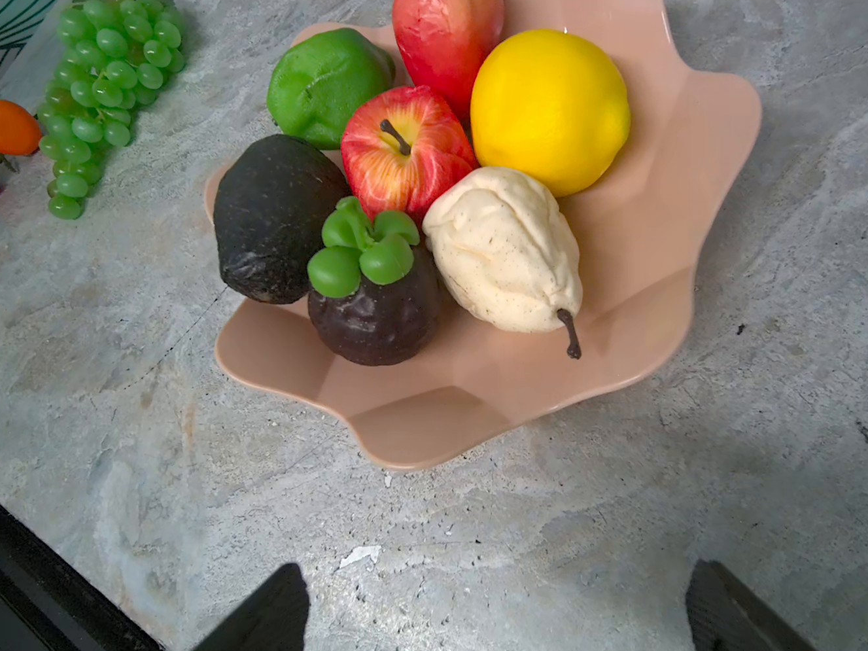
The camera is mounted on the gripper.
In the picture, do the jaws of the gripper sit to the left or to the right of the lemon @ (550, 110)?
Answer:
left
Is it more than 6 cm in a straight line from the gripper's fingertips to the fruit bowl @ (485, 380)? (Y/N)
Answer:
Y
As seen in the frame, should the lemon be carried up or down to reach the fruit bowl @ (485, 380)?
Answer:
down
